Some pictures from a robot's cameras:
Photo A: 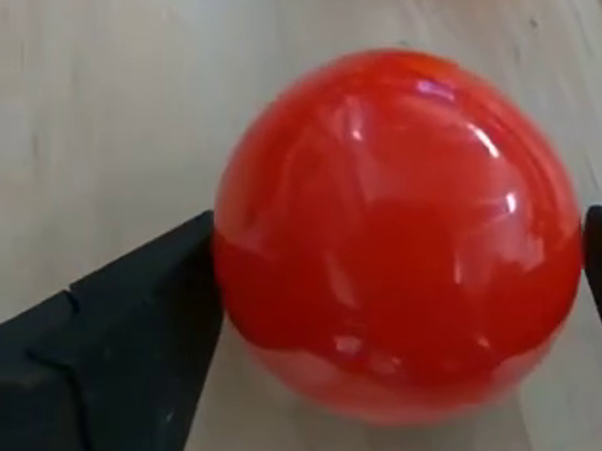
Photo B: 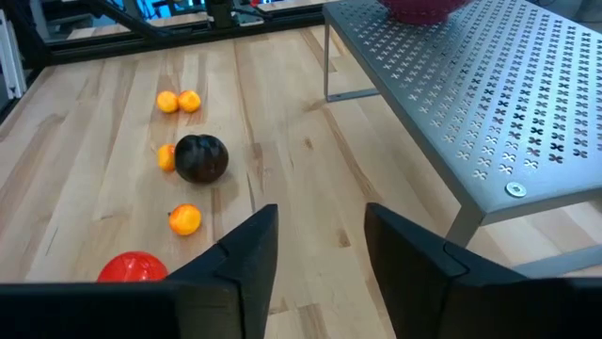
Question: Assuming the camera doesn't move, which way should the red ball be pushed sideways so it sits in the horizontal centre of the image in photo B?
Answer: right

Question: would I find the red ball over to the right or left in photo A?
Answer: right

